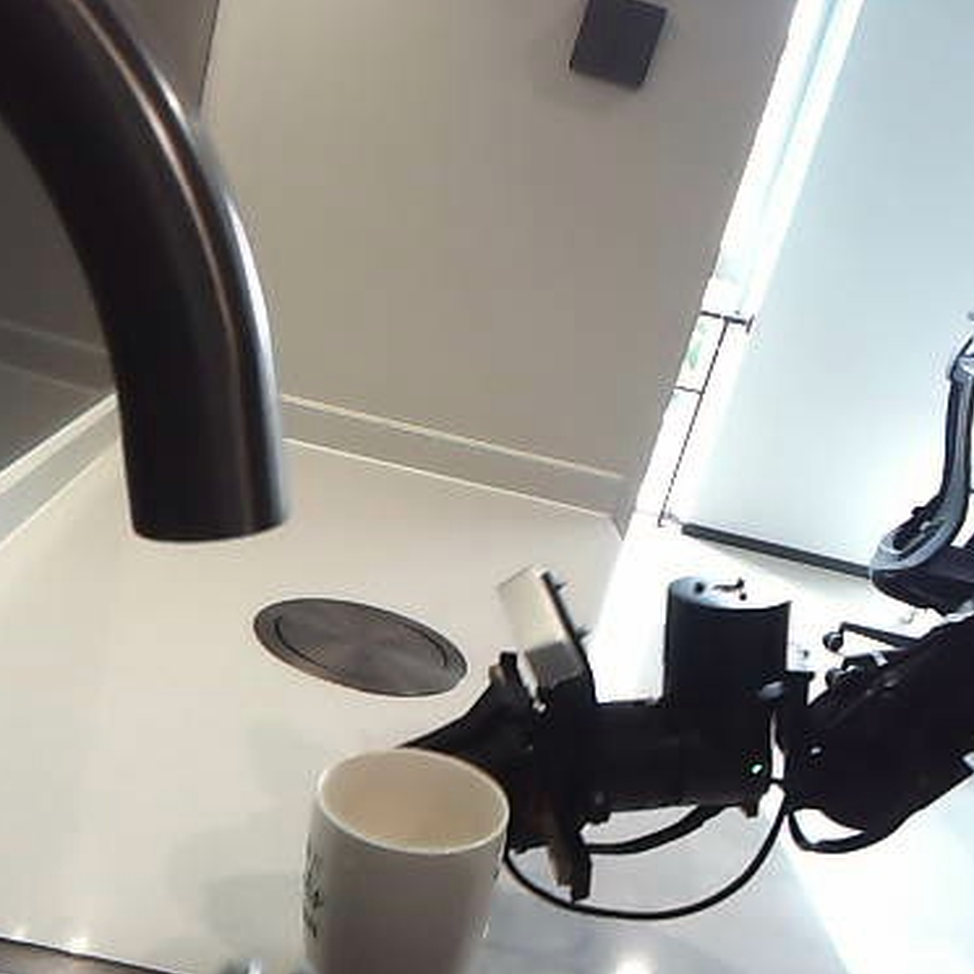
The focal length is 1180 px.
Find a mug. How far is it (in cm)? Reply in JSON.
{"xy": [398, 883], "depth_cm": 49.1}
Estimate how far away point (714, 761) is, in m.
0.595
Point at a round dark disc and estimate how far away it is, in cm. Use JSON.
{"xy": [359, 648], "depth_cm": 90.3}
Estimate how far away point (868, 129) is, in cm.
399.8
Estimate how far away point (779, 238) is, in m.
4.142
